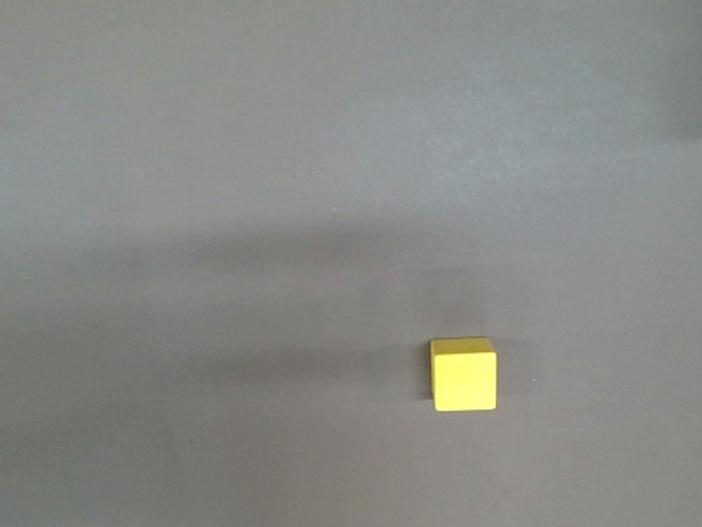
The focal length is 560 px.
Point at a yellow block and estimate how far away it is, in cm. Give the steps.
Pixel: (463, 375)
Opposite edges: (462, 338), (466, 411)
Span in pixels = sqrt((466 - 462)**2 + (411 - 338)**2) = 73 px
True span ~ 6.2 cm
Depth = focal length * true span / span in pixels = 560 * 6.2 / 73 = 47.6 cm
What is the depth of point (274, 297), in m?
0.484
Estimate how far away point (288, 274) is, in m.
0.478
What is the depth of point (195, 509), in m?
0.542
